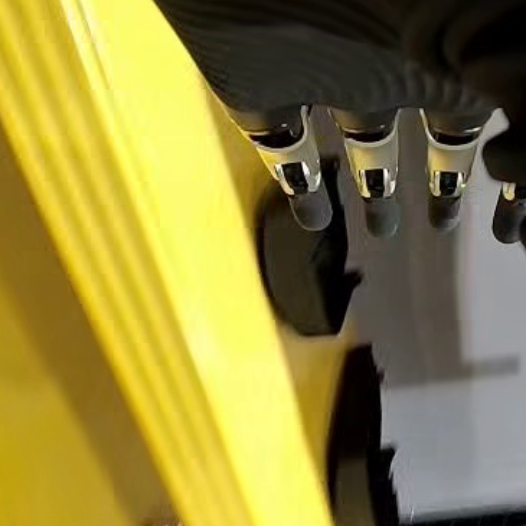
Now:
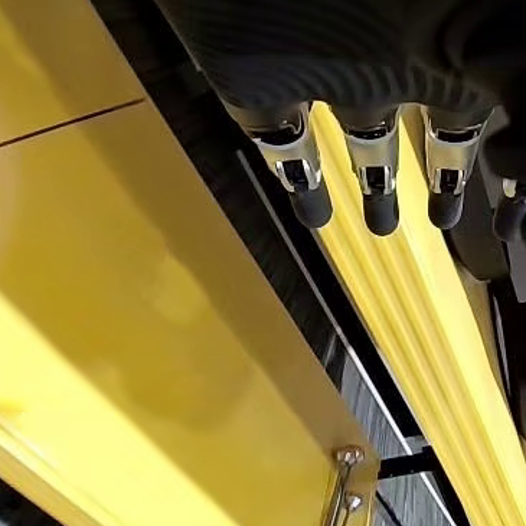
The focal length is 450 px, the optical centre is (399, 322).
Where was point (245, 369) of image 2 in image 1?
[45, 409]
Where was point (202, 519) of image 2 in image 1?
out of view
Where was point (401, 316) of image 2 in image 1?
[152, 353]
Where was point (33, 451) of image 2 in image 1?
out of view
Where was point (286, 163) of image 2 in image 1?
on the gripper
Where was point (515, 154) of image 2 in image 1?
on the gripper
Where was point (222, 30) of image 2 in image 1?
on the gripper
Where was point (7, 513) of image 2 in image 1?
out of view
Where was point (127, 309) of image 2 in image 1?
out of view
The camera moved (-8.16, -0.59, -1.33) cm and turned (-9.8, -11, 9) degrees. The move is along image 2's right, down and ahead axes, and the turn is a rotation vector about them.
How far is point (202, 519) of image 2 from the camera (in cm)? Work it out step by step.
In image 1: out of view, so can't triangulate
Estimated depth: about 51.5 cm
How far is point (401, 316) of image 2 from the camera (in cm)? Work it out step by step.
In image 1: (152, 353)
Lens distortion: small
Without the rotation = (152, 353) rotated by (9.8, 11, -9) degrees = (257, 305)
Disparity in x = 257 - 401 = -144 px
Pixels from centre = 257 - 399 = -142 px
Depth = (focal length * move right - pixels from centre * move ahead) / disparity = (450 * (-8.16) - (-142) * (-1.33)) / (-144) = (-3672 - 188.86) / (-144) = -3860.86 / (-144) = 26.8 cm
